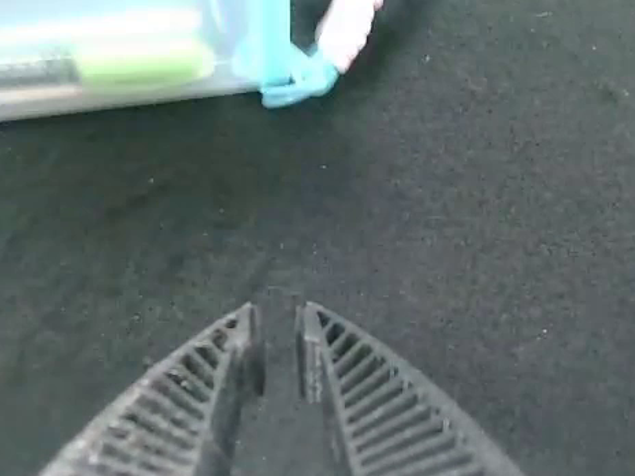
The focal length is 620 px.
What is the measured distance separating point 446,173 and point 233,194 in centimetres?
7.6

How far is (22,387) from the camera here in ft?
0.599

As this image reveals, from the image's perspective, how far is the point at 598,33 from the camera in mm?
258

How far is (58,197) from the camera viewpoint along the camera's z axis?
21.0 cm

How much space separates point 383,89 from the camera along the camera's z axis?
0.772 ft

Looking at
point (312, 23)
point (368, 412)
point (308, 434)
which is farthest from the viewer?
point (312, 23)

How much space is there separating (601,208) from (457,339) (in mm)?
76

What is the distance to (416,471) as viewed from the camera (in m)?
0.090

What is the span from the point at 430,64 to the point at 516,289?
3.78 inches

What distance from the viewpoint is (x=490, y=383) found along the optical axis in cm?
18.7

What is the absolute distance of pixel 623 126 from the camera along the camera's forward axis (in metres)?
0.237

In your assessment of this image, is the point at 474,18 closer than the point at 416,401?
No

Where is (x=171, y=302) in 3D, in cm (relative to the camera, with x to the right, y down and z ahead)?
(-4.6, 2.1, 19.7)

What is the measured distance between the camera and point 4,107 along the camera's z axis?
22.0 centimetres

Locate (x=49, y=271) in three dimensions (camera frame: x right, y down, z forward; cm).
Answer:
(-8.4, 1.1, 19.8)

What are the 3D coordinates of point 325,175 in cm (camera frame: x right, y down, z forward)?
(0.3, -2.2, 21.6)

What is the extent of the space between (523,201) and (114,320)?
0.471ft

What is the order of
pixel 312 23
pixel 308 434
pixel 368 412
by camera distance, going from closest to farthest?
pixel 368 412 → pixel 308 434 → pixel 312 23

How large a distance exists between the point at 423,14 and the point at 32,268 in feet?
0.580

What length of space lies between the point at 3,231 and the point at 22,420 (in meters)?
0.061

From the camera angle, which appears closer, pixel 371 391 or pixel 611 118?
pixel 371 391

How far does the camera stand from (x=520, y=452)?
0.587ft

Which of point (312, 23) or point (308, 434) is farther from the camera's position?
point (312, 23)
